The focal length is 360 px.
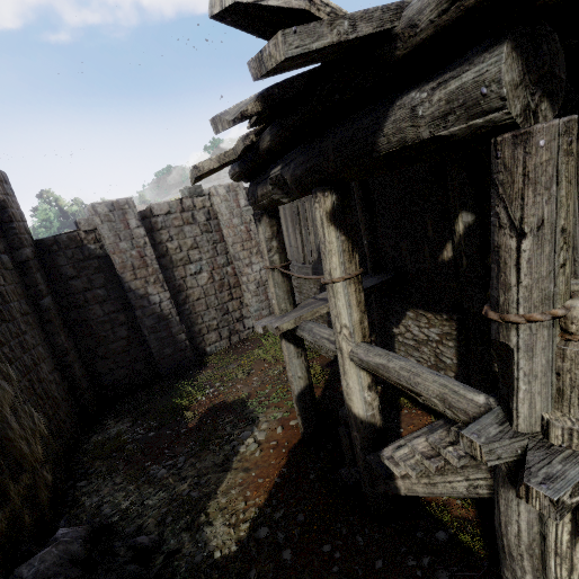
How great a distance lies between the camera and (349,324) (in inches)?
163

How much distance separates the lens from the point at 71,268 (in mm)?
12104

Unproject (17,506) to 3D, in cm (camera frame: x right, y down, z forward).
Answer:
(-438, 352, 594)

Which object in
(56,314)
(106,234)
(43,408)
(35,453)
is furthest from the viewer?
(106,234)

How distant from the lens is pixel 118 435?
936cm

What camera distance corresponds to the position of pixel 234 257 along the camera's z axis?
14960 millimetres

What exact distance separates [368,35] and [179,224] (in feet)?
41.5

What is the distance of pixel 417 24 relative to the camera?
211 cm

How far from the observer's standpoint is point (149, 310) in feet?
42.8

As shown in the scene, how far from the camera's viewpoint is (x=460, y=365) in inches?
222

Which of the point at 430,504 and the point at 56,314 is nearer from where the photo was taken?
the point at 430,504

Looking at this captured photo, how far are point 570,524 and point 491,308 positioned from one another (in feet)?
4.48

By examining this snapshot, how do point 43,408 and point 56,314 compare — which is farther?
point 56,314

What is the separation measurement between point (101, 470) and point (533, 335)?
9173 mm

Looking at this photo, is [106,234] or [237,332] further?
[237,332]

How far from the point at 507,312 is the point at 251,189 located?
4524 millimetres

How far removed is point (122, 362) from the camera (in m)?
13.0

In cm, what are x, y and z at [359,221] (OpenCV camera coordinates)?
(142, -134, 719)

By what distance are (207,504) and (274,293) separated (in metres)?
3.80

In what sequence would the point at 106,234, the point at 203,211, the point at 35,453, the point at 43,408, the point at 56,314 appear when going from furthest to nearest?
the point at 203,211
the point at 106,234
the point at 56,314
the point at 43,408
the point at 35,453

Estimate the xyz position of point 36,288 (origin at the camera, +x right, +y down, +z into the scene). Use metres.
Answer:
(-7.10, 0.02, 10.67)

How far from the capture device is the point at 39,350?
986 cm

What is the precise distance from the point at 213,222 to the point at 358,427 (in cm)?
1181
